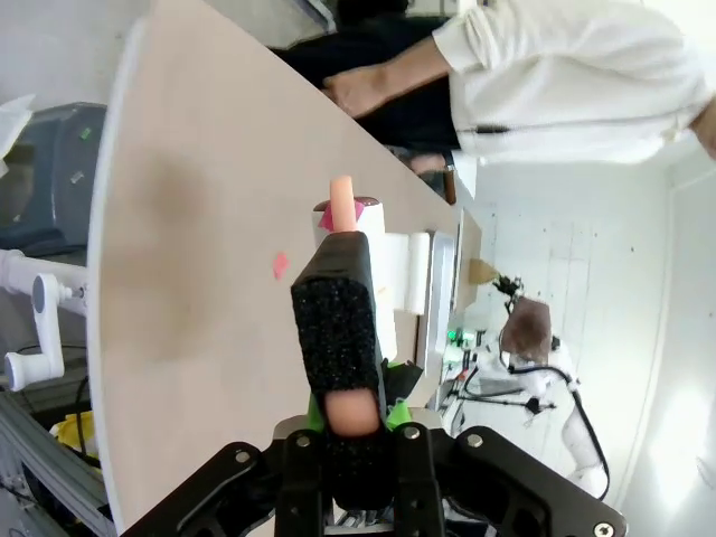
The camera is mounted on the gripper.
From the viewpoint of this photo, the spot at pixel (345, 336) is 9.9 cm away.
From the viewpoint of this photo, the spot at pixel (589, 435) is 109.7 cm away.
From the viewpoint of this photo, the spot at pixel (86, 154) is 55.0 cm away.
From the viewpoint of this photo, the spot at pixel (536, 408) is 259.1 cm away.
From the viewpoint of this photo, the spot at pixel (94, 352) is 20.1 cm away.
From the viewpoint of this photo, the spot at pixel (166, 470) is 25.1 cm away.
